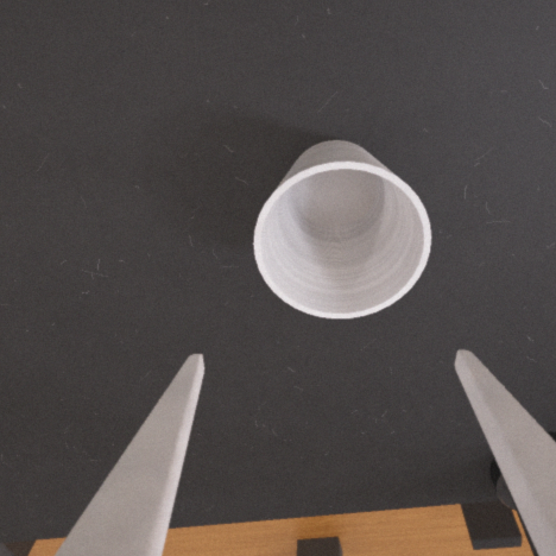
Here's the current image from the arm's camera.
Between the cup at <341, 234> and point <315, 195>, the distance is 3.0 centimetres.
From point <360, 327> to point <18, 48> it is 27.7 centimetres.
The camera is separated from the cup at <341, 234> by 29.0 centimetres.
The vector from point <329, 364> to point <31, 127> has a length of 26.1 centimetres.
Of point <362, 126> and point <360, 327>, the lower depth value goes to point <362, 126>.
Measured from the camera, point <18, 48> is 25.8 centimetres away.
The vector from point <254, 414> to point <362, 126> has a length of 25.4 centimetres.
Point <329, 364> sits 36.4 centimetres from the camera.
